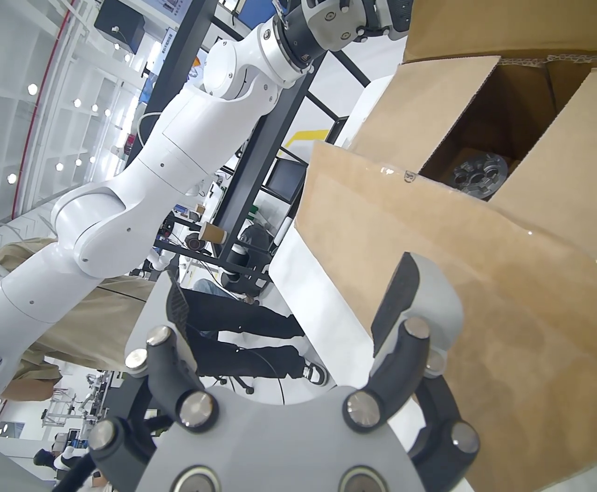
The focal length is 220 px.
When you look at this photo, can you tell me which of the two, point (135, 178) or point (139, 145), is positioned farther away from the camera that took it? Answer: Point (139, 145).
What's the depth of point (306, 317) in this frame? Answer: 18.8 inches.
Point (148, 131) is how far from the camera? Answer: 22.3 inches.
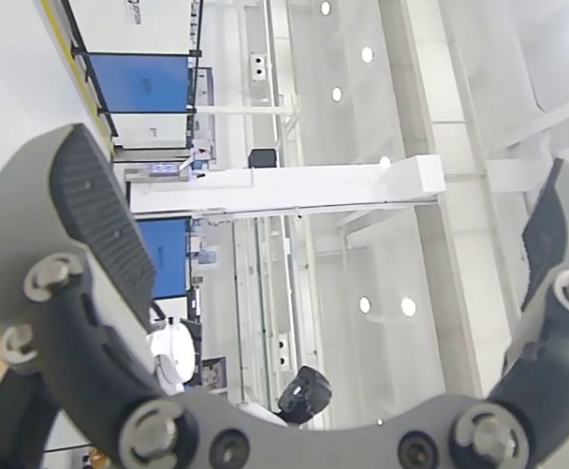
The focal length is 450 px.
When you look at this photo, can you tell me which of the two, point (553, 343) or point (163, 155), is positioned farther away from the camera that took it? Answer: Point (163, 155).
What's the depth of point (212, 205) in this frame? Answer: 250.1 inches.
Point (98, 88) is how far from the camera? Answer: 173.4 inches.
